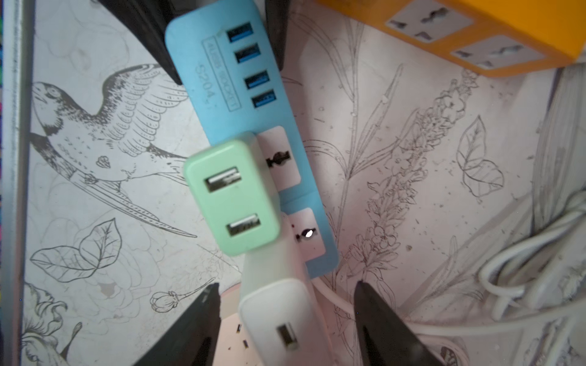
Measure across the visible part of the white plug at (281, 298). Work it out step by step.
True size: about 2.7 cm
Endpoints: (239, 313), (312, 287)
Apparent size = sqrt((312 - 239)^2 + (313 - 287)^2) = 77 px
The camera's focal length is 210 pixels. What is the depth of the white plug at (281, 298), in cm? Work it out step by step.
Distance from the camera = focal length * true size / apparent size = 210 * 2.7 / 77 = 7.4 cm
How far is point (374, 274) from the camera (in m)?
0.185
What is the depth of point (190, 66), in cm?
10.1
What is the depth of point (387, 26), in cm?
13.0
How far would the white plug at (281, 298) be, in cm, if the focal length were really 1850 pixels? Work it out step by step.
Distance from the camera = focal length * true size / apparent size = 1850 * 2.7 / 77 = 64.9 cm
